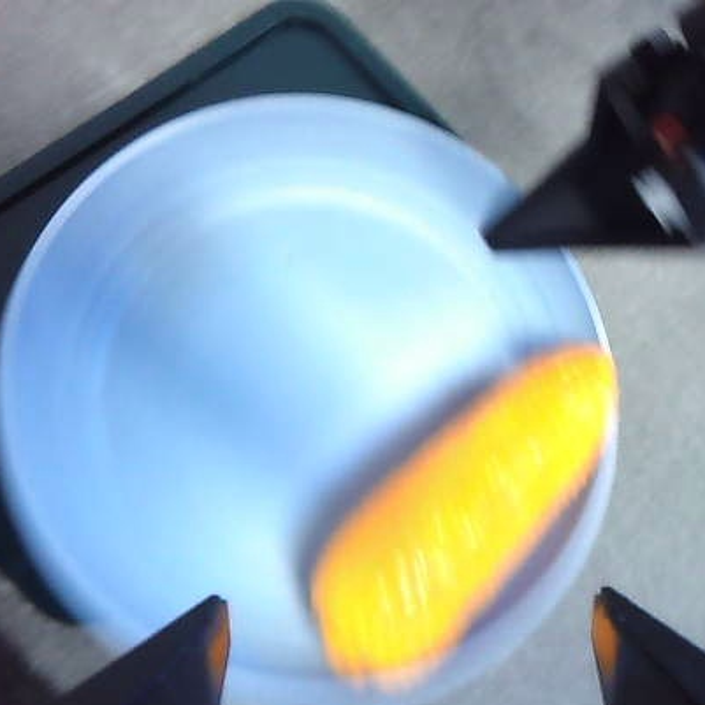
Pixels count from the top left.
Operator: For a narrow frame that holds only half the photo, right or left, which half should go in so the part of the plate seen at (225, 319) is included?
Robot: left
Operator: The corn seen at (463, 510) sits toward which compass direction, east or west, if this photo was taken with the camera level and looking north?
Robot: east
